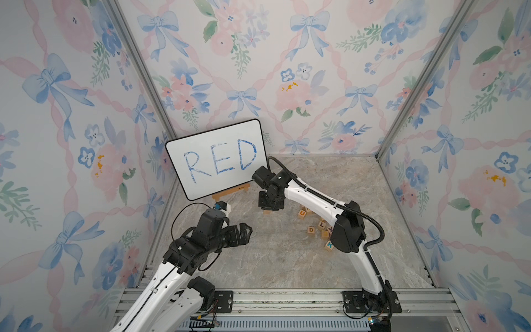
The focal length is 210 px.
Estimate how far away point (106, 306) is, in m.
0.701
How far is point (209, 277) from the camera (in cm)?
81.6
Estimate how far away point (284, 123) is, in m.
1.108
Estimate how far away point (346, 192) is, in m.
1.076
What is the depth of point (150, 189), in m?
0.956
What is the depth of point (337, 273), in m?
0.830
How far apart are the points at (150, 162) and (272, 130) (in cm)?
62.7
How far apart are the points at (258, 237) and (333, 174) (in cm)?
54.7
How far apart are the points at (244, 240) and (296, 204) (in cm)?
44.3
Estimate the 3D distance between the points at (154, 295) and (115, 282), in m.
0.436
